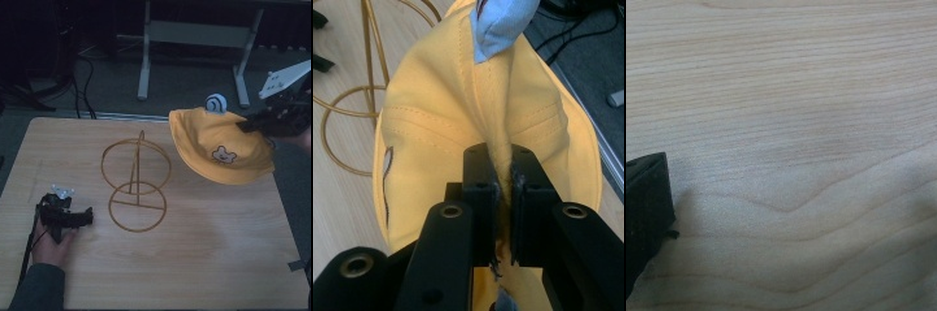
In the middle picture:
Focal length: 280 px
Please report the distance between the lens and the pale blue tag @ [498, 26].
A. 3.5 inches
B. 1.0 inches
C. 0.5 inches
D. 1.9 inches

A. 3.5 inches

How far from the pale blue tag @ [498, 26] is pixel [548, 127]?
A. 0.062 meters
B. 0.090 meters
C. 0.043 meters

A. 0.062 meters

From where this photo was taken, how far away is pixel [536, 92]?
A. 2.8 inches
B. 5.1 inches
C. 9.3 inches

B. 5.1 inches

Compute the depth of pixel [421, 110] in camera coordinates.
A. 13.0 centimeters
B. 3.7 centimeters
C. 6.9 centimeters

A. 13.0 centimeters

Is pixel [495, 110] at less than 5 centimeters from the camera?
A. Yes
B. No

B. No

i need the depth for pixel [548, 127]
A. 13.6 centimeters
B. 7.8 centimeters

A. 13.6 centimeters

